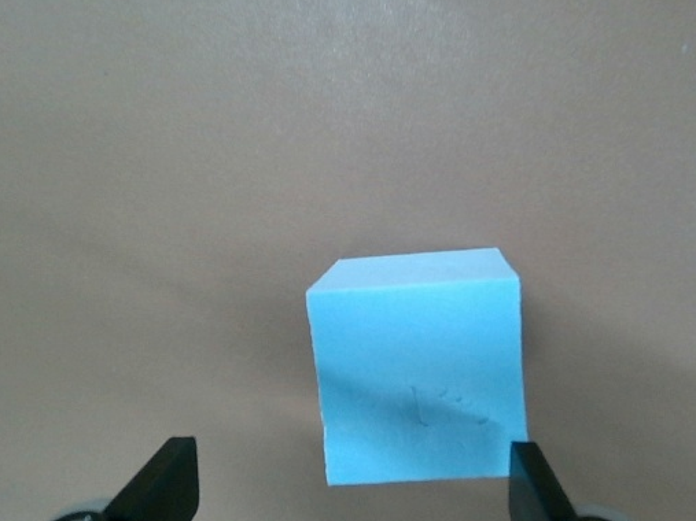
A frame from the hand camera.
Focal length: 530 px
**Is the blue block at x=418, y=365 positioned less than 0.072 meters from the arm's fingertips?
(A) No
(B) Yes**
B

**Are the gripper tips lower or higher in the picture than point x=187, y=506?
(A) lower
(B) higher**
B

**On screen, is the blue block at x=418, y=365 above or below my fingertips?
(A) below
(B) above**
B

